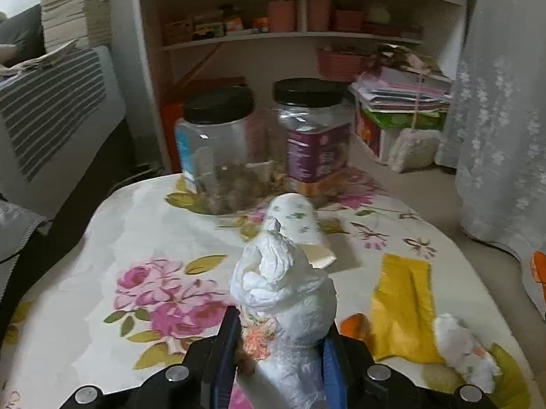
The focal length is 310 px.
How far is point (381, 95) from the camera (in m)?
0.846
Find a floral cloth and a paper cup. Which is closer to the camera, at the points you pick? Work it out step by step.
Floral cloth: pixel (120, 311), depth ≈ 30.5 cm
Paper cup: pixel (294, 210), depth ≈ 33.5 cm
Depths: 30.5 < 33.5
Closer: floral cloth
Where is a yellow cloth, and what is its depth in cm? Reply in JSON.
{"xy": [402, 305], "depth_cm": 28.5}
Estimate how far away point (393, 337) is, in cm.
26.4
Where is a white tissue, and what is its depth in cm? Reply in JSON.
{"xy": [274, 287], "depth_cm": 9.3}
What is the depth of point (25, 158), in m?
0.443
